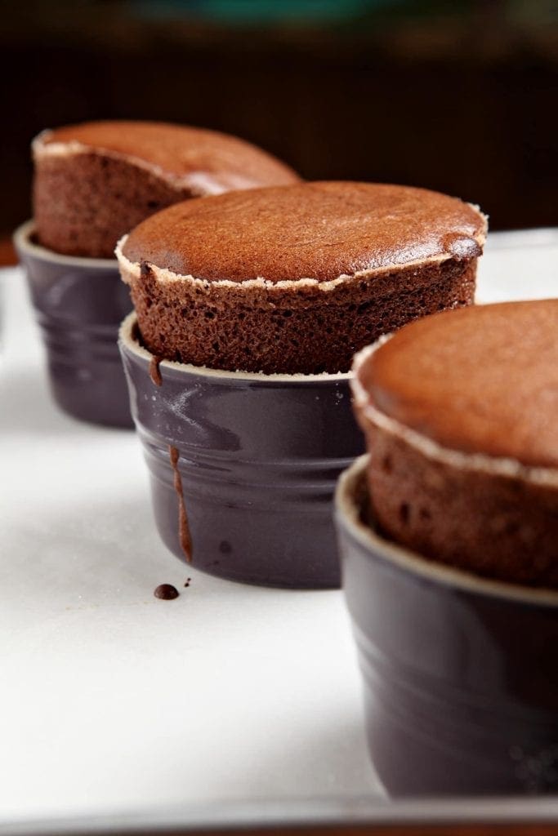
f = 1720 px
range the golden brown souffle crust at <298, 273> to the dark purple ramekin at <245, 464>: 0.050 m
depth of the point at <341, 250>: 0.415 m
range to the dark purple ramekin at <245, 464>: 0.426 m
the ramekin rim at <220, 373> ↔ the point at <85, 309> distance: 0.128 m
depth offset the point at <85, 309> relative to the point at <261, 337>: 0.120 m
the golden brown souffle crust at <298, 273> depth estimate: 0.411 m
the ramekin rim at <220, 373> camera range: 0.420 m
